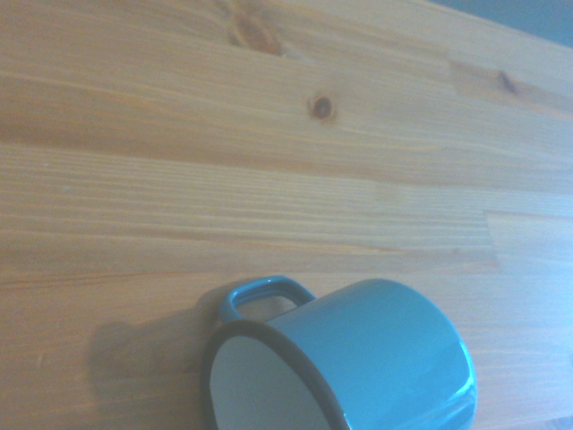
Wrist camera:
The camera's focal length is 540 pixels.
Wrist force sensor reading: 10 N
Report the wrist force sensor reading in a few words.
10 N

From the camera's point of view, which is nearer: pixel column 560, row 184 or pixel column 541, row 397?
pixel column 541, row 397

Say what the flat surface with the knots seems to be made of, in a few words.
Light-coloured wood

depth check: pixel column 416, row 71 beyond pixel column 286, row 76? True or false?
true

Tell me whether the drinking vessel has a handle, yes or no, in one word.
Yes

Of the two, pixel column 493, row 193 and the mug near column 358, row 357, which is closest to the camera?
the mug near column 358, row 357

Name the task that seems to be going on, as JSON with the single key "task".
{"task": "picking up or righting a mug lying on its side"}

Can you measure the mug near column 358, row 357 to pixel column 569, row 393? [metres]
0.235 m

